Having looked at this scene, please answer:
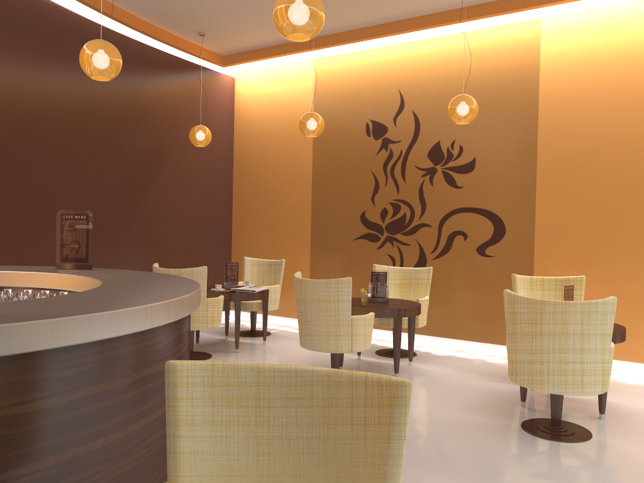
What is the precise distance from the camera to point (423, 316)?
6.26m

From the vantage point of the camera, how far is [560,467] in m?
3.40

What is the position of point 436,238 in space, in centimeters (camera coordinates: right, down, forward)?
(144, -4, 704)

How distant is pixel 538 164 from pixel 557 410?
325 cm

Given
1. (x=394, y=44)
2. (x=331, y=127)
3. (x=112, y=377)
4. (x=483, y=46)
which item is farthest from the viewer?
(x=331, y=127)

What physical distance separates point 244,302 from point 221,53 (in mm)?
3763

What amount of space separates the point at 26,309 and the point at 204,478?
94 cm

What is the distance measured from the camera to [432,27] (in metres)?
6.63

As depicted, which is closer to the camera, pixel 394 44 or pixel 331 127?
pixel 394 44

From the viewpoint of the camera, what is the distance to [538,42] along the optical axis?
636 centimetres

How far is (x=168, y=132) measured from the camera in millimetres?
7714

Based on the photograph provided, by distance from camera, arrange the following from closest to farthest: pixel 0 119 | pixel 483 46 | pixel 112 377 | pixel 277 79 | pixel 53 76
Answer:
pixel 112 377 < pixel 0 119 < pixel 53 76 < pixel 483 46 < pixel 277 79

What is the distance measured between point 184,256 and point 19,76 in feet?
10.7

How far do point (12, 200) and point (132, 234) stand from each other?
1.80 m

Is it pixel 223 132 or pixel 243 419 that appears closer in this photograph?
pixel 243 419

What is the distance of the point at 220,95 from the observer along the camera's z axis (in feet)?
28.2

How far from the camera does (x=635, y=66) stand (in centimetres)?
583

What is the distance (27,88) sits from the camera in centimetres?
569

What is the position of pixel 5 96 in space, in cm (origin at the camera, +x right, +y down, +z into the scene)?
(-308, -141, 542)

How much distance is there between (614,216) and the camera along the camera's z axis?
5951 millimetres

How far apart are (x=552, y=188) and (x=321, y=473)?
17.8 feet

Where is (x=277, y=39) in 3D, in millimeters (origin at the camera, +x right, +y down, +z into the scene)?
(-613, -2756, 7602)

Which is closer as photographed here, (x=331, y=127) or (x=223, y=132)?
(x=331, y=127)
